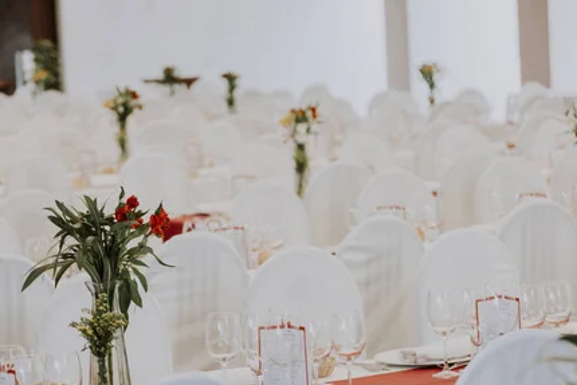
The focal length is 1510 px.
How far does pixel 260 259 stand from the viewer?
6530 mm

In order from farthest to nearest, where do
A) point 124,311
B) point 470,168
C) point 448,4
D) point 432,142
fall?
1. point 448,4
2. point 432,142
3. point 470,168
4. point 124,311

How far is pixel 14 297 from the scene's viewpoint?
499 centimetres

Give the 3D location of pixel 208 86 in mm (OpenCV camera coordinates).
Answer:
(-969, -1286, 18284)

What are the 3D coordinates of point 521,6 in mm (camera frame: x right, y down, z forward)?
(2801, -2244, 18184)

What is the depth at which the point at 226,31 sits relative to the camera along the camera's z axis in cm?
2296

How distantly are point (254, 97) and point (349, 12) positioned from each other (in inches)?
285

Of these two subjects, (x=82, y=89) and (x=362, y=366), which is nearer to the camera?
(x=362, y=366)

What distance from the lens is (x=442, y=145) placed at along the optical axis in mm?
10408

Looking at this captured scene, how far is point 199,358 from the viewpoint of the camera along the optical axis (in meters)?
5.50

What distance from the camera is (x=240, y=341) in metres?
4.01

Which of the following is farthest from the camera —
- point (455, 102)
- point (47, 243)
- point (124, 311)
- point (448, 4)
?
point (448, 4)

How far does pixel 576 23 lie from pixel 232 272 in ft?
42.2

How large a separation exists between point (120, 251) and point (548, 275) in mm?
2774

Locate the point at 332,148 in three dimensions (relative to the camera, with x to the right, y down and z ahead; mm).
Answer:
(347, -353, 12014)

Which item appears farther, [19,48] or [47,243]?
[19,48]

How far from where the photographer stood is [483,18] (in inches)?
796

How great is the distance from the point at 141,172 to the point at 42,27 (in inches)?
557

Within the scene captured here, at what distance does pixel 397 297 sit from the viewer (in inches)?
231

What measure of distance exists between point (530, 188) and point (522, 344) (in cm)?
468

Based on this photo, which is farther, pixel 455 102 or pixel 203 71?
pixel 203 71

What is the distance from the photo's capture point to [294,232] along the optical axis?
23.5 ft

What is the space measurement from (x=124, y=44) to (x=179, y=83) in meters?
4.00
